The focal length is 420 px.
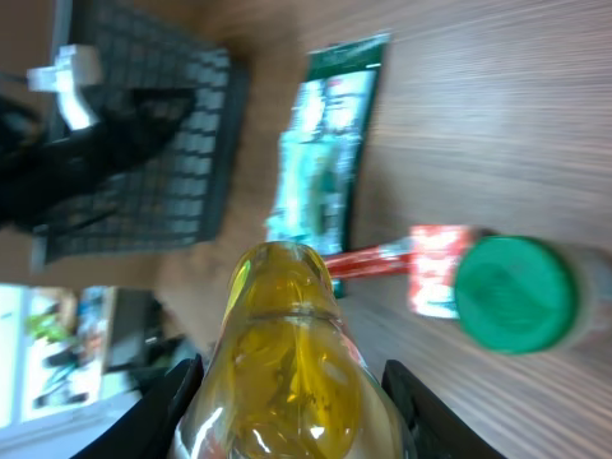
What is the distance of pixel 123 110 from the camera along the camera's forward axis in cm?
39.1

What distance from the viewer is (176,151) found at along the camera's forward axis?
25.41 inches

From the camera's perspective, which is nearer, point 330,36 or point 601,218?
point 601,218

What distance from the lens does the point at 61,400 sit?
2114 mm

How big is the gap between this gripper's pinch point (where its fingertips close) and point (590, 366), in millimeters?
256

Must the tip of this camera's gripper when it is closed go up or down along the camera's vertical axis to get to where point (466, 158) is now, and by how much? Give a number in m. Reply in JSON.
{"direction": "up", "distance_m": 0.094}

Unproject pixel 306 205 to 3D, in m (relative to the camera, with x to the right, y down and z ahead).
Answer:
(0.000, -0.026, 0.456)

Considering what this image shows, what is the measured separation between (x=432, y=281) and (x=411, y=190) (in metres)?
0.098

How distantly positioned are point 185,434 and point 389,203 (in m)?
0.359

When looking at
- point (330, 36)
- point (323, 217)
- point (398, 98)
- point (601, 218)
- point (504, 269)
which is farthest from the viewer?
point (330, 36)

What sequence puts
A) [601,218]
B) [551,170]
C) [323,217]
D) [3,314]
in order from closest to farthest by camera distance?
[601,218] < [551,170] < [323,217] < [3,314]

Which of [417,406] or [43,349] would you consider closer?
[417,406]

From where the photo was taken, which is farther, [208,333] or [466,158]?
[208,333]

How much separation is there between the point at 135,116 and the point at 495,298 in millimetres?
347

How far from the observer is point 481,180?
1.100 feet

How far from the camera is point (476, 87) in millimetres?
345

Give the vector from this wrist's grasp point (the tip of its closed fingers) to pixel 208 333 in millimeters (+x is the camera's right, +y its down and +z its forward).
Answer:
(-174, 153, 649)

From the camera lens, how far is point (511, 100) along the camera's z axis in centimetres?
31.9

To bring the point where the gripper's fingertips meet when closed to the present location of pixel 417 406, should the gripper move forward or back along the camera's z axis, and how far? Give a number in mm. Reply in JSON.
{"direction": "back", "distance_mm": 23}

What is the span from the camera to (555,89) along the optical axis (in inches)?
11.57

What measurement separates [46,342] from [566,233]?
251.3 centimetres

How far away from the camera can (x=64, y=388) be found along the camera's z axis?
2.117 metres

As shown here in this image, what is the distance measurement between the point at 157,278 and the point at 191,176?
432 mm

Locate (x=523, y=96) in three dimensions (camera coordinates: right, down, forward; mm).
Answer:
(162, -100, 312)

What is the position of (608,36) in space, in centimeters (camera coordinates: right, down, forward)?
(19.6, -12.5, 27.1)

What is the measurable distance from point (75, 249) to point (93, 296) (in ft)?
5.144

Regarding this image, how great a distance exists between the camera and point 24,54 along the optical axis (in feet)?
2.318
